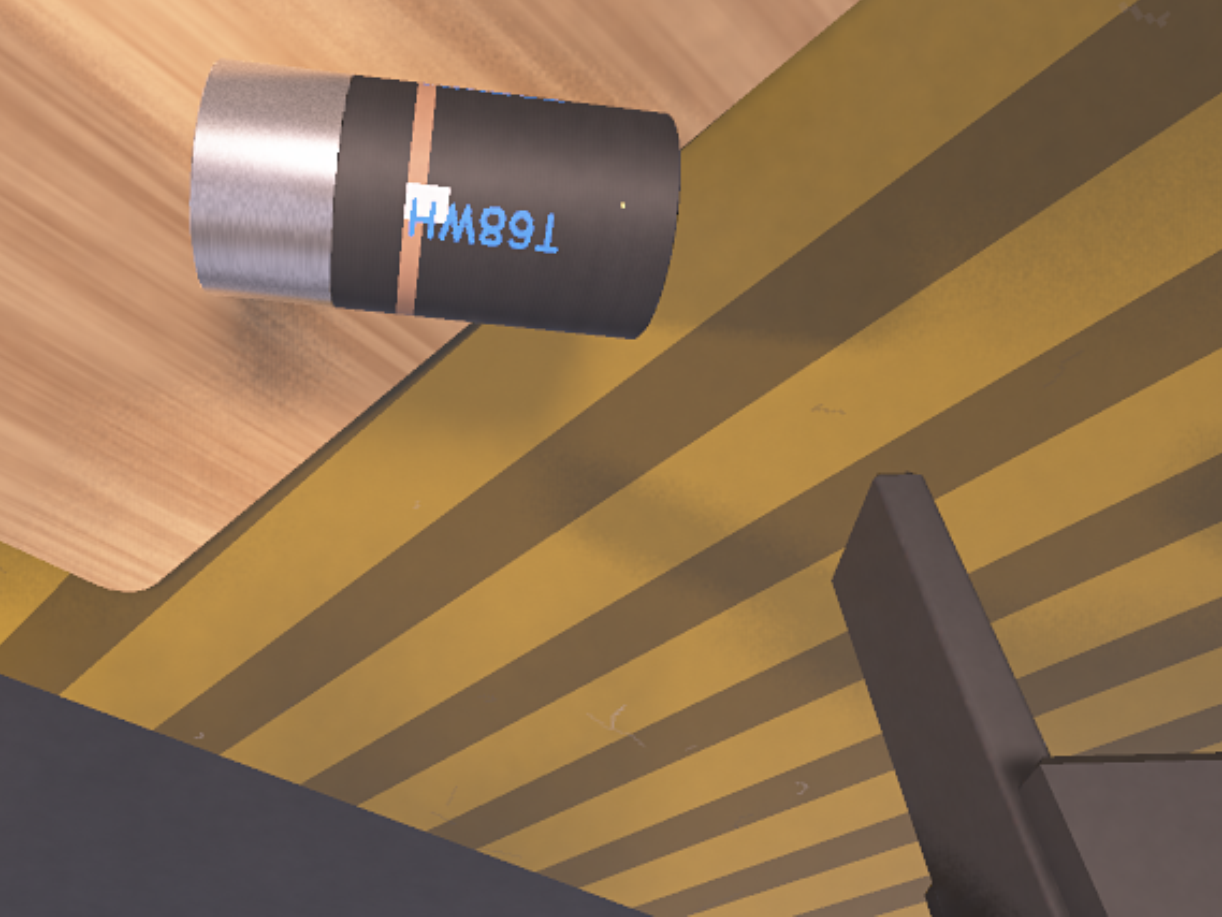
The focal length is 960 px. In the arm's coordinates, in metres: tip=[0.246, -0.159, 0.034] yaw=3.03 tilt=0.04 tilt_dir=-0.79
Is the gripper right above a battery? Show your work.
Battery: pixel (432, 200)
Spot straight below the gripper: (414, 276)
Error right in the picture ≈ 0.005 m
Error up in the picture ≈ 0.027 m
Picture right, in the arm's axes = (cos(yaw), sin(yaw)) = (cos(3.03), sin(3.03)) = (-0.994, 0.111)
Picture up, in the arm's axes = (-sin(yaw), cos(yaw)) = (-0.111, -0.994)
Move = error right × picture right + error up × picture up = 0.005 × (-0.994, 0.111) + 0.027 × (-0.111, -0.994) = (-0.008, -0.026) m
Target = tip + move = (0.246, -0.159) + (-0.008, -0.026) = (0.238, -0.185) m
Length of the move = √((-0.008)² + (-0.026)²) = 0.027 m
Lined up (within 0.02 m)? 0.027 ≥ 0.02, so no
